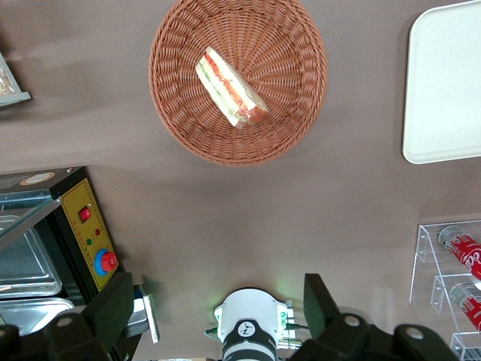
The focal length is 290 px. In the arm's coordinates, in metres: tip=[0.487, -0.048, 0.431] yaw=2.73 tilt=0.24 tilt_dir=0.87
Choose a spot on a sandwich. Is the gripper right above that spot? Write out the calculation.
Sandwich: at (230, 89)
Spot straight below the gripper: (249, 127)
Offset right in the picture ~ -0.025 m
Offset up in the picture ~ 0.075 m
Picture right, in the arm's axes = (cos(yaw), sin(yaw)) = (cos(2.73), sin(2.73)) = (-0.916, 0.400)
Picture up, in the arm's axes = (-sin(yaw), cos(yaw)) = (-0.400, -0.916)
Move = offset right * picture right + offset up * picture up = -0.025 * (-0.916, 0.400) + 0.075 * (-0.400, -0.916) = (-0.007, -0.079) m
Goal = tip + move = (0.487, -0.048) + (-0.007, -0.079) = (0.480, -0.127) m
Distance to move = sqrt((-0.007)**2 + (-0.079)**2) = 0.079 m
Lined up (within 0.02 m)? 0.079 >= 0.02, so no
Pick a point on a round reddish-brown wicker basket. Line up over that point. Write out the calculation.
Round reddish-brown wicker basket: at (181, 127)
Spot straight below the gripper: (249, 127)
Offset right in the picture ~ -0.123 m
Offset up in the picture ~ 0.004 m
Picture right, in the arm's axes = (cos(yaw), sin(yaw)) = (cos(2.73), sin(2.73)) = (-0.916, 0.400)
Picture up, in the arm's axes = (-sin(yaw), cos(yaw)) = (-0.400, -0.916)
Move = offset right * picture right + offset up * picture up = -0.123 * (-0.916, 0.400) + 0.004 * (-0.400, -0.916) = (0.111, -0.053) m
Goal = tip + move = (0.487, -0.048) + (0.111, -0.053) = (0.598, -0.101) m
Distance to move = sqrt(0.111**2 + (-0.053)**2) = 0.123 m
Lined up already (within 0.02 m)? 0.123 >= 0.02, so no
